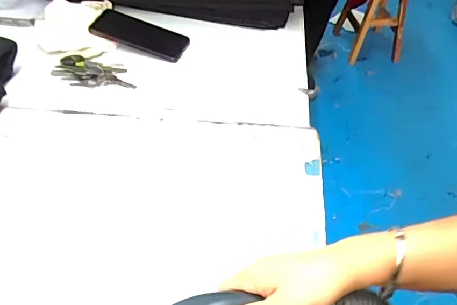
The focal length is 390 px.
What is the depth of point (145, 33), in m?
0.702
